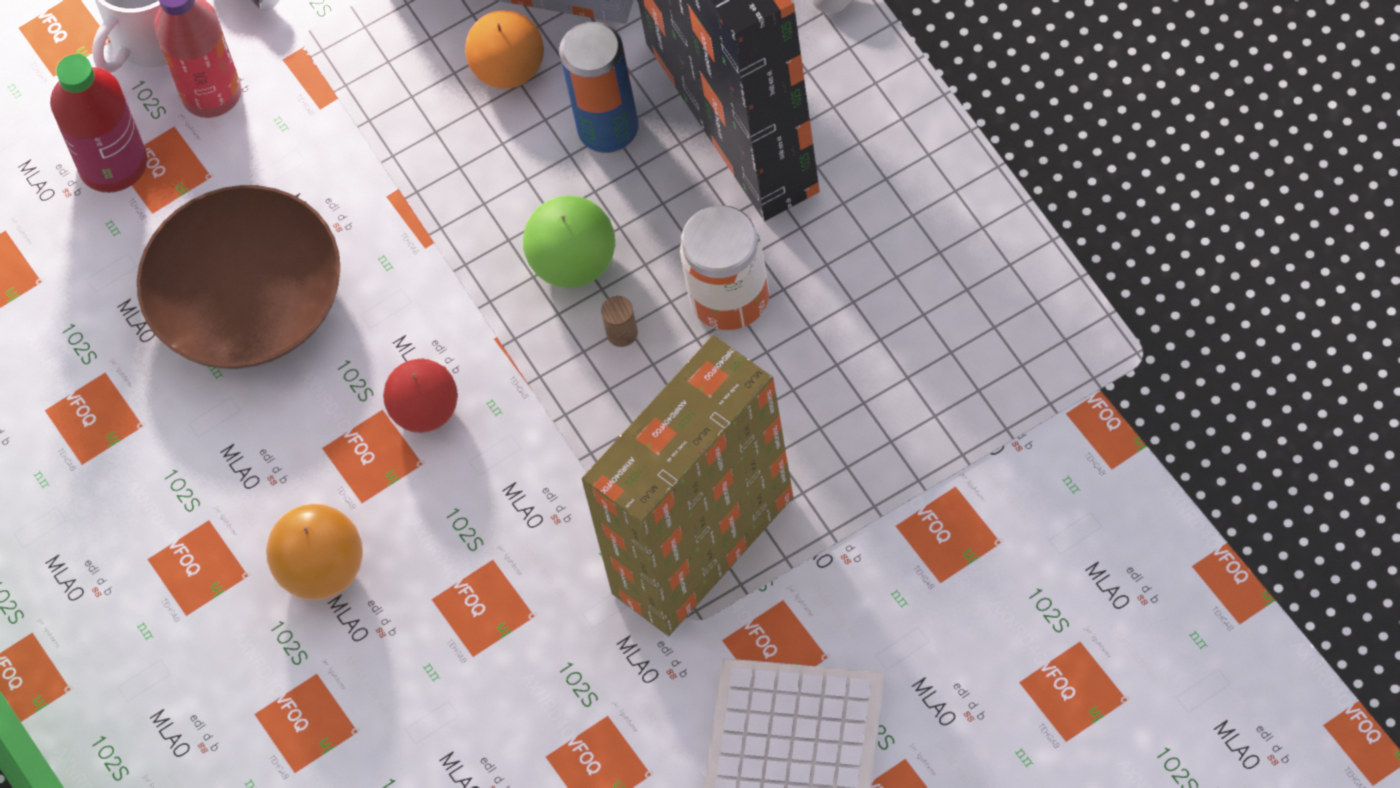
Q: What distance separates the can at (599, 87) from the camera?
A: about 3.67m
Q: Tell me how far into the scene pixel (480, 702) sits, measured from the camera.
A: about 3.55m
Q: Camera-to-box at (742, 89) range?
A: about 3.53m
Q: Please give distance of the box at (742, 89) from the bottle at (97, 125).
A: about 0.56m
Q: How far is pixel (822, 587) from me, looking through this camera?
A: about 3.57m
